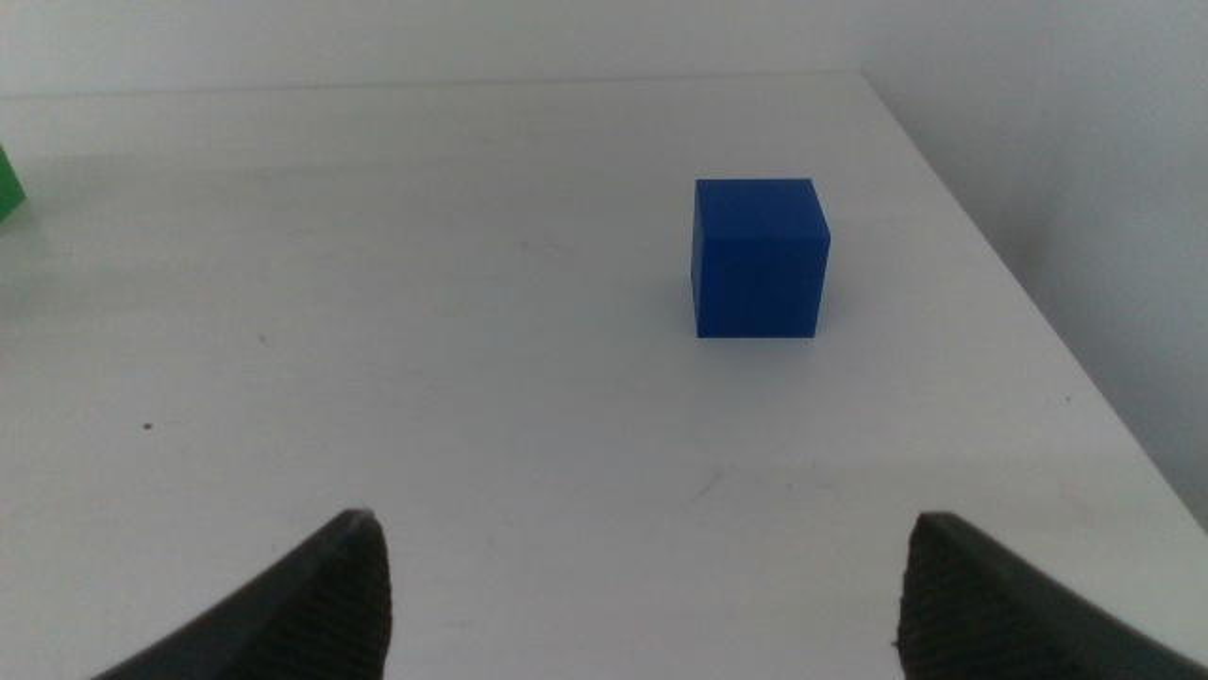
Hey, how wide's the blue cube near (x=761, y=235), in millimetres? 54 mm
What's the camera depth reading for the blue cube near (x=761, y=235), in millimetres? 342 mm
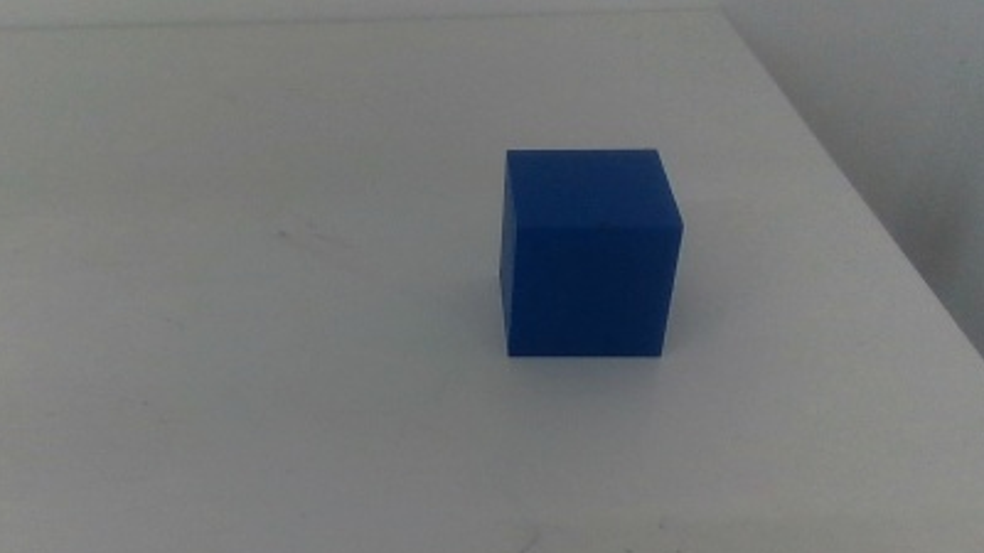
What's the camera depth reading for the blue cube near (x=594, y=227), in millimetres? 341 mm
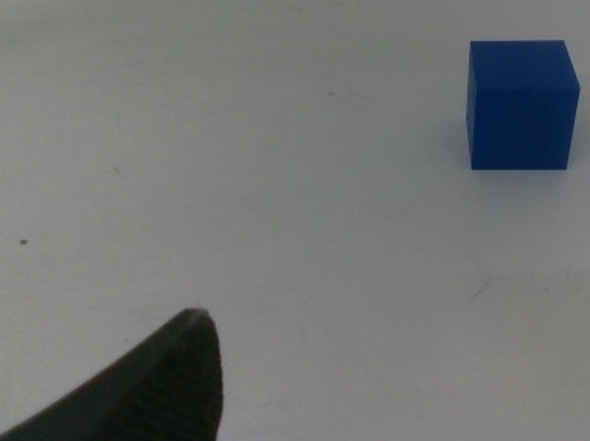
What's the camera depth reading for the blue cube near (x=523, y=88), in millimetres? 341 mm
